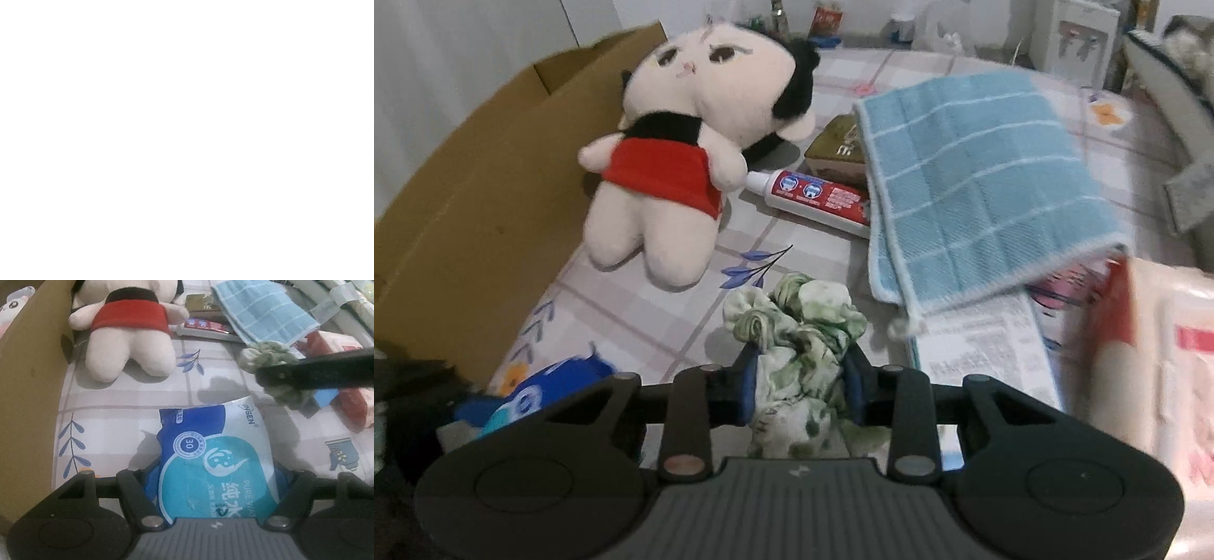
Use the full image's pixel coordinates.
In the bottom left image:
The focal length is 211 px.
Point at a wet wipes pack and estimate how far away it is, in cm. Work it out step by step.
Location: (214, 460)
Edges: (158, 469), (272, 456)
Apparent span = sqrt((272 - 158)**2 + (469 - 456)**2) = 115 px
Real span ~ 6.7 cm
Depth = focal length * real span / apparent span = 211 * 6.7 / 115 = 12.3 cm
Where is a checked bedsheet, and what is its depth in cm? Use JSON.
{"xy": [122, 400], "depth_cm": 20.7}
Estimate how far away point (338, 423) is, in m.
0.263
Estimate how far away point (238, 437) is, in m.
0.125
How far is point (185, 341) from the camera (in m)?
0.287
